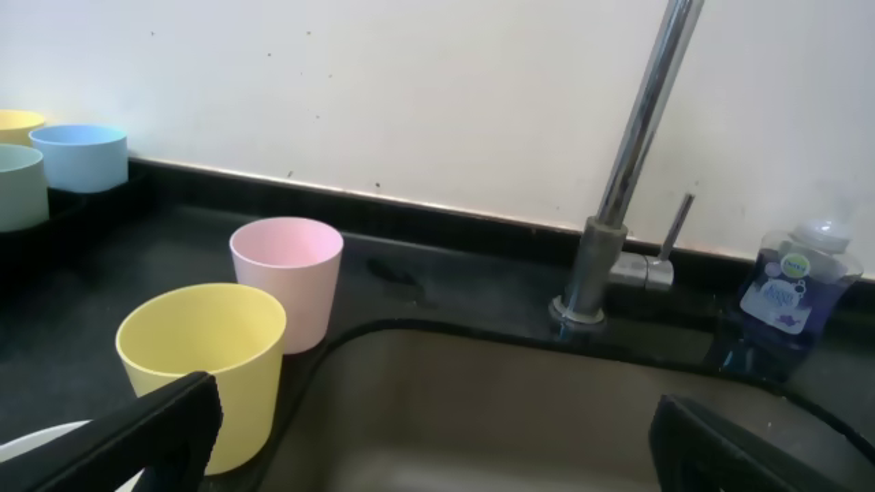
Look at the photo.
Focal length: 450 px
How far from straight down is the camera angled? 62°
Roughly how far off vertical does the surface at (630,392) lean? 51°
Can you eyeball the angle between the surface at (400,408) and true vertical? 73°
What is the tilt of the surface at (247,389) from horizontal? 86°
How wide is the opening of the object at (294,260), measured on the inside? 0.065 meters
